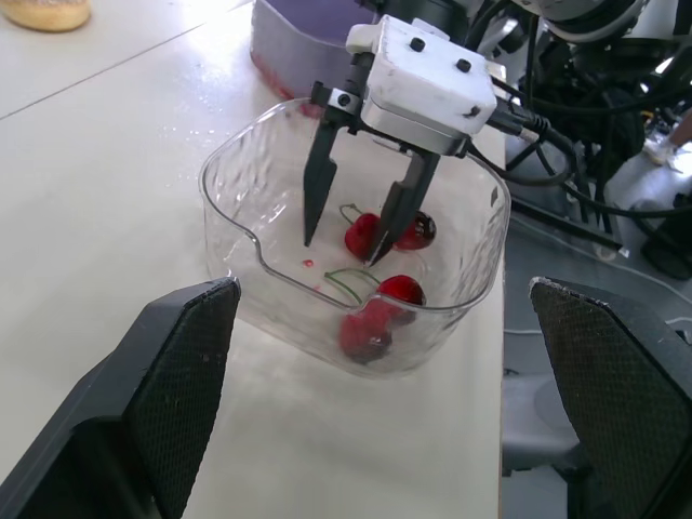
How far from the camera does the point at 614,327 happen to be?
0.070 meters

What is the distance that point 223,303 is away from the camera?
90 mm

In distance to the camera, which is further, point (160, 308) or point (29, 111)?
point (29, 111)

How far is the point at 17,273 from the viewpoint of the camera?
0.225 meters

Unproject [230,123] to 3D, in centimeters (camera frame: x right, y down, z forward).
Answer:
(-10.1, -12.0, 37.3)

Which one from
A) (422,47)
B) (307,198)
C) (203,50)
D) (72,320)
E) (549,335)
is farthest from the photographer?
(203,50)

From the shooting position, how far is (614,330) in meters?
0.070

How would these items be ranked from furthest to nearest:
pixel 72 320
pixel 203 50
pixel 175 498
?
pixel 203 50 > pixel 72 320 > pixel 175 498

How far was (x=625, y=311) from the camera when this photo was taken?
0.073 metres

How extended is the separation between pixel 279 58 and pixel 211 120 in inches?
3.63

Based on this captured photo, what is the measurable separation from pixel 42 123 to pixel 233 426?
10.92 inches

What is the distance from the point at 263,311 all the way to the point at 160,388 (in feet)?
0.571

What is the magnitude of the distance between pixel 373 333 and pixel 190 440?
0.148 metres

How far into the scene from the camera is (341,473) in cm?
19.4

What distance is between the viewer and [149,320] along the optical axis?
0.071 meters

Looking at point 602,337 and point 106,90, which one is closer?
point 602,337

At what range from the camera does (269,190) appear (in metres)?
0.311

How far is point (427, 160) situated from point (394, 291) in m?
0.079

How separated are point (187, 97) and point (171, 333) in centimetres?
37.5

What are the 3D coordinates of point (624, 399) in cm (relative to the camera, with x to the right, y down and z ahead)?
(4.5, 2.3, 6.8)

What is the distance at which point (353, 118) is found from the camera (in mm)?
219

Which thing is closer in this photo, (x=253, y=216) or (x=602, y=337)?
(x=602, y=337)

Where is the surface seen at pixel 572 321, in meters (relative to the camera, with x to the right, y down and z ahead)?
(0.045, 0.012, 0.083)
